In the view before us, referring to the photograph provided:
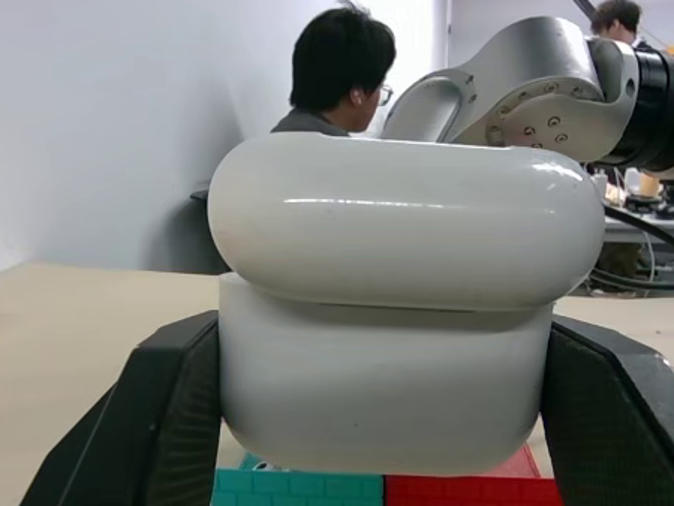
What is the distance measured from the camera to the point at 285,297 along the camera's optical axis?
0.084 m

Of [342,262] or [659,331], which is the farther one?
[659,331]

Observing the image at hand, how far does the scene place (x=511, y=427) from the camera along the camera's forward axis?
0.086 m

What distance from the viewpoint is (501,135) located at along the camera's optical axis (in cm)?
26.8

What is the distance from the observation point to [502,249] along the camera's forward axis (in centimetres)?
7.8

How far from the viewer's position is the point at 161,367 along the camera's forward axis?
0.075m

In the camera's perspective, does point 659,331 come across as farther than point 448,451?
Yes

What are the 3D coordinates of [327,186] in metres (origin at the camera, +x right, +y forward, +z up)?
(-0.001, 0.079, 0.009)

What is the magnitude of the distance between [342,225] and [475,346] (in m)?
0.026

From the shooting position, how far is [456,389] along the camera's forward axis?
0.084 meters

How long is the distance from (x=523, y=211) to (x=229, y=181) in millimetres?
40

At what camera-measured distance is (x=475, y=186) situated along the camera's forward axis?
0.263ft

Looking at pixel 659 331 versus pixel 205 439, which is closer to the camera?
pixel 205 439

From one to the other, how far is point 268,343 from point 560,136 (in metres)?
0.222

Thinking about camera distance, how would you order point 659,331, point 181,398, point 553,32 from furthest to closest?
point 659,331, point 553,32, point 181,398

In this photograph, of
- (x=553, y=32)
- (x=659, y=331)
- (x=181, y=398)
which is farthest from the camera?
(x=659, y=331)

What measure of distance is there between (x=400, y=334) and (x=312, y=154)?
28mm

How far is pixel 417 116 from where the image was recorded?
284mm

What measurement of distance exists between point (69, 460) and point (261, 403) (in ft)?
0.097

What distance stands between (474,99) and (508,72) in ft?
0.063

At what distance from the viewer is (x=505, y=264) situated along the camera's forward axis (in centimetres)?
7.8

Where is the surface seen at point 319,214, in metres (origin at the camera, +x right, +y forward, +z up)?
(-0.002, 0.078, 0.005)

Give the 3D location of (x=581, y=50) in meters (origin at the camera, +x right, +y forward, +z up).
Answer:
(0.105, 0.259, 0.087)
